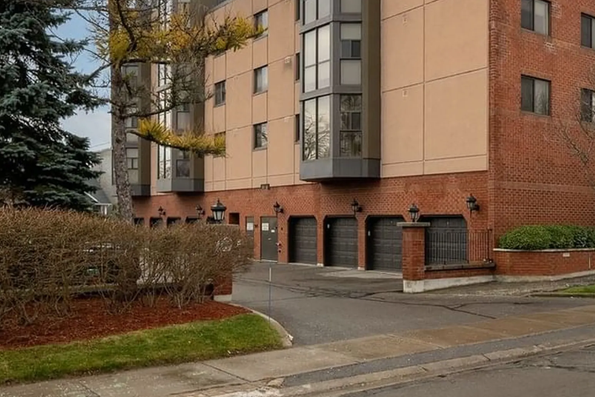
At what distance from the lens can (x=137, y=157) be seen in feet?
173

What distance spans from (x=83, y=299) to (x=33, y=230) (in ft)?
8.61

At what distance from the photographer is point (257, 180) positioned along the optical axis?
3983 centimetres

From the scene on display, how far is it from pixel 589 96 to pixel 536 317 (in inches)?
551

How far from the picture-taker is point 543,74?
25007mm

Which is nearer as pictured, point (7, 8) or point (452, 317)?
point (452, 317)

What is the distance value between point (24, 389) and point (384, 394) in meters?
4.05

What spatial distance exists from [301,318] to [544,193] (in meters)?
12.6

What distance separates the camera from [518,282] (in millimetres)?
22679

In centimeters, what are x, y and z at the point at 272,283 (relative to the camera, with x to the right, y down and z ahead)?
(-61, 256, 2513)

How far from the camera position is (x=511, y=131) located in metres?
24.1

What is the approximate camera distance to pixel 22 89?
59.8 ft

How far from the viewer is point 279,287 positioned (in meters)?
23.4

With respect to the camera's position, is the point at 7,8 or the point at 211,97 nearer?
the point at 7,8

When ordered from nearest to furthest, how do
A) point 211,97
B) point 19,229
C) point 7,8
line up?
point 19,229
point 7,8
point 211,97

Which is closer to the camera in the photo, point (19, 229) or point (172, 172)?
point (19, 229)

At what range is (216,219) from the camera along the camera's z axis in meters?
38.5

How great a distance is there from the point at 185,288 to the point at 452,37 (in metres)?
14.2

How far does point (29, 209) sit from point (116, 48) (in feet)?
23.8

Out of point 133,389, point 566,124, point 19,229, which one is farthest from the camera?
point 566,124

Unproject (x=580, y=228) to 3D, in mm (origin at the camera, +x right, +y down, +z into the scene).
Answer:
(9297, 1039, 24693)

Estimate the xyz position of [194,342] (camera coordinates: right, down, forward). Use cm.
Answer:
(-139, 203, 1204)

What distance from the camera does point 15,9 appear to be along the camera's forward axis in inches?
749
